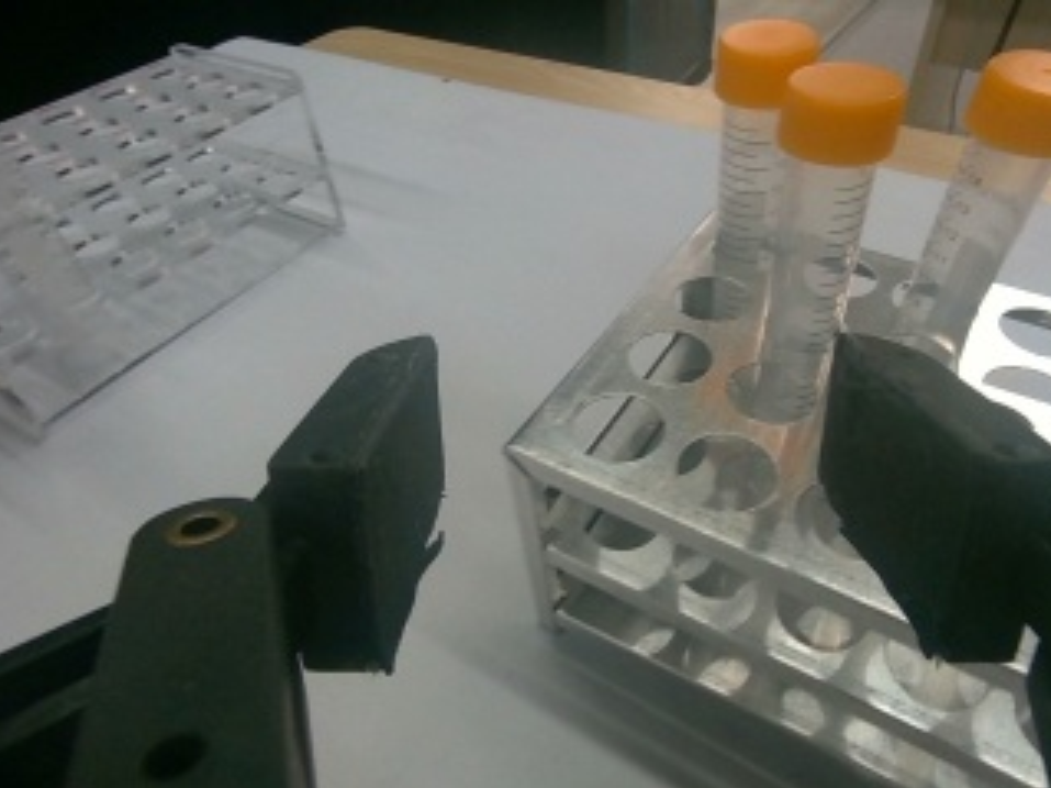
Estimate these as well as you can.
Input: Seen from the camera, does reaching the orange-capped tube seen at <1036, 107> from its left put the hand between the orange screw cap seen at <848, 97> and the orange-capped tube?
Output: yes
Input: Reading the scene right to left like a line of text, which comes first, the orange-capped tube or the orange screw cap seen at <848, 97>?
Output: the orange-capped tube
